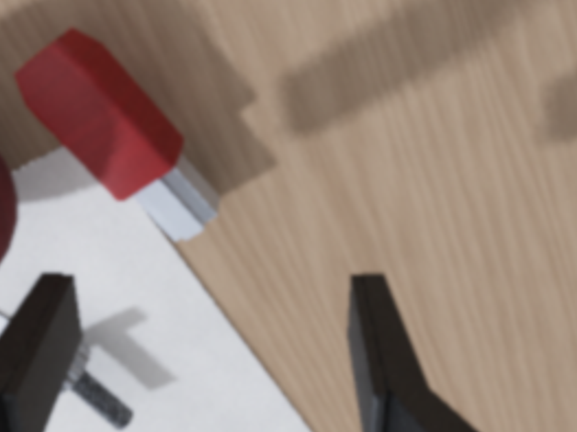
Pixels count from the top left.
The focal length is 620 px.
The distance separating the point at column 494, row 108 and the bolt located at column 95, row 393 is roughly 11.6 cm.
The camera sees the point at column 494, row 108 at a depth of 12.7 cm.
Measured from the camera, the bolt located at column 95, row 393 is 16.0 cm away.
